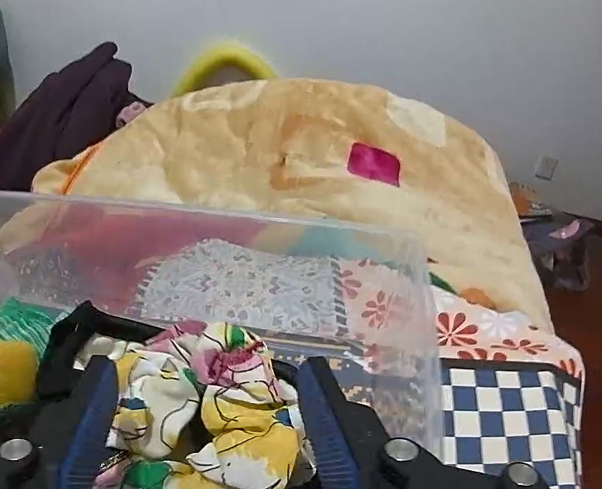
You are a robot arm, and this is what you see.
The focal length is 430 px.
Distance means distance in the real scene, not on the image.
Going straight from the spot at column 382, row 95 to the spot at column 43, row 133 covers 0.625 meters.
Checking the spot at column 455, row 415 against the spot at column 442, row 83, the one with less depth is the spot at column 455, row 415.
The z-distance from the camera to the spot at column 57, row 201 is 0.195 meters.
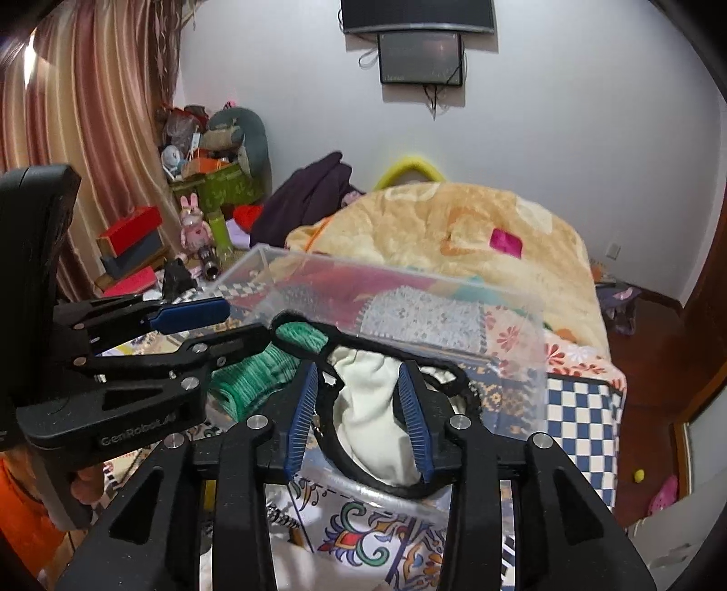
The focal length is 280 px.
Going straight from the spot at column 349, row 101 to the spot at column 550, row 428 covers 1.576 meters.
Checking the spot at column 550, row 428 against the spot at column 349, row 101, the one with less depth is the spot at column 550, row 428.
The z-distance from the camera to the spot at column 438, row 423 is 0.080 meters.
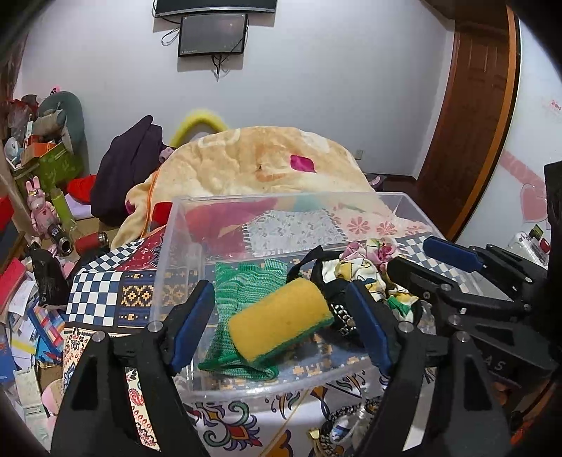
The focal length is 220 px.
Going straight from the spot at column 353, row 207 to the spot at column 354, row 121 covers 1.619 meters.
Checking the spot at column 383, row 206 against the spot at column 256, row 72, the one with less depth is the spot at column 383, row 206.
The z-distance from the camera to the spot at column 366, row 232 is 0.258 meters.
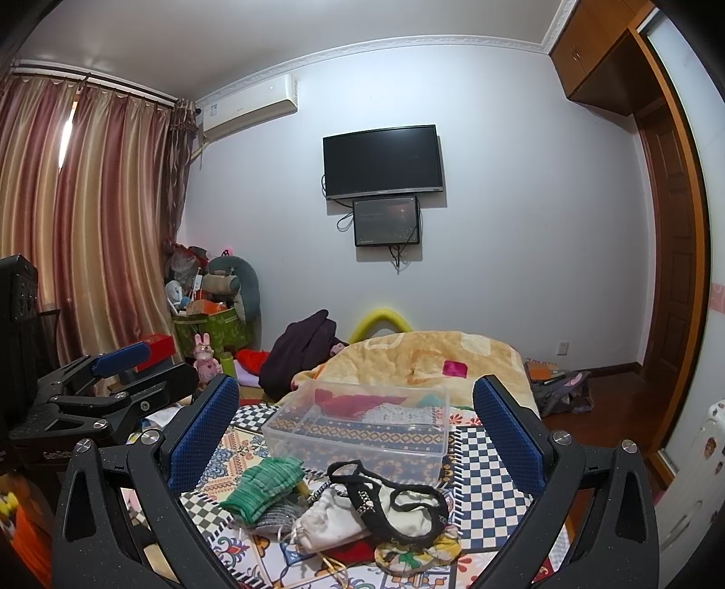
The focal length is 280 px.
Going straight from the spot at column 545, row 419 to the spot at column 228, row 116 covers 2.971 meters.
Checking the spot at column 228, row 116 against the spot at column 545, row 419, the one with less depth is the spot at column 545, row 419.
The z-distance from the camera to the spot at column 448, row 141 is 1.487 meters.
